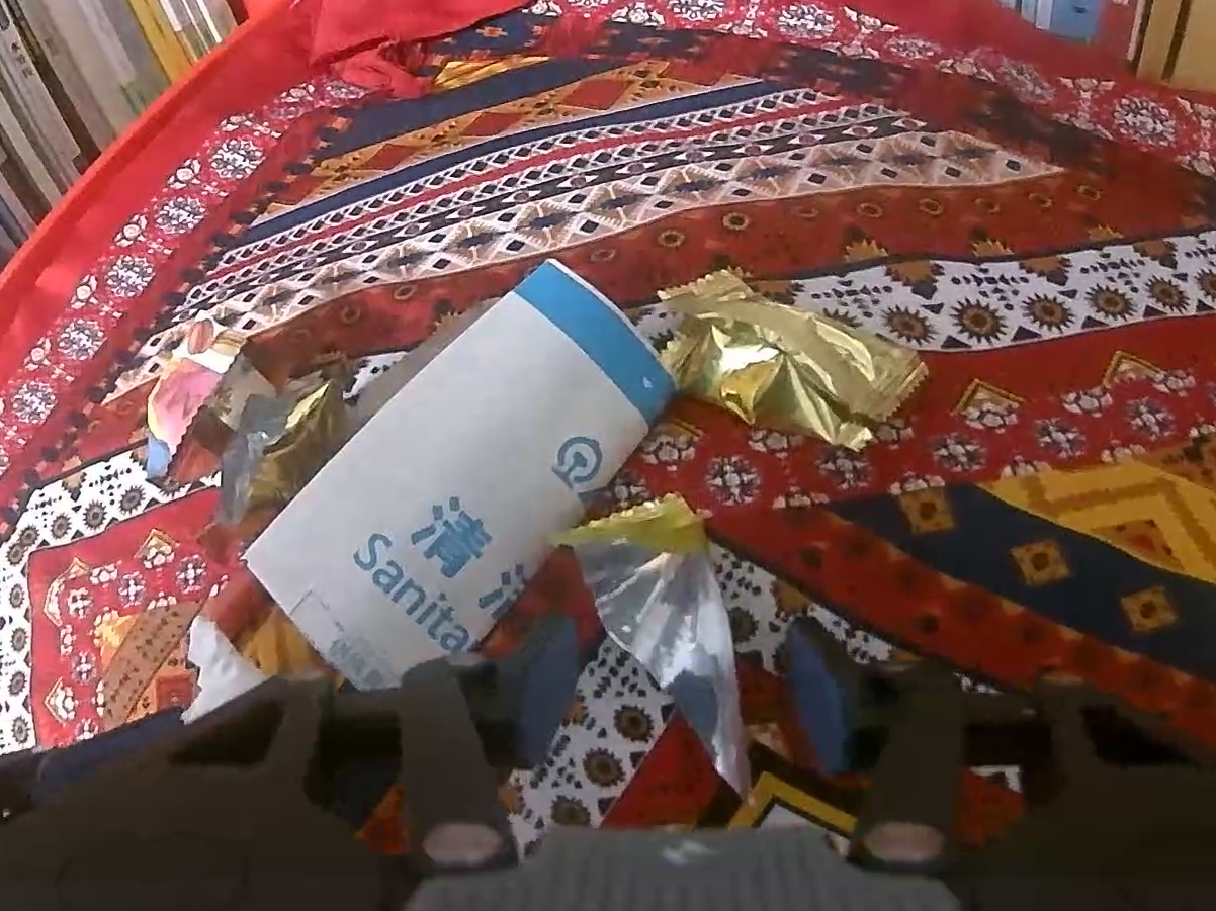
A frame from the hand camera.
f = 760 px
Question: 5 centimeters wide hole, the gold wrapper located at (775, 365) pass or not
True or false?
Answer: true

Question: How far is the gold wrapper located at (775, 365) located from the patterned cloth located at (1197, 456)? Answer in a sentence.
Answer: The Euclidean distance from the gold wrapper located at (775, 365) to the patterned cloth located at (1197, 456) measures 12.4 centimeters.

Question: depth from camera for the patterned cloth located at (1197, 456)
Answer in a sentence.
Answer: The patterned cloth located at (1197, 456) is at a depth of 17.7 centimeters.

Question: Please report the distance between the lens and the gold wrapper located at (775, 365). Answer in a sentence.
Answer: Looking through the camera, the gold wrapper located at (775, 365) is about 19.0 centimeters away.

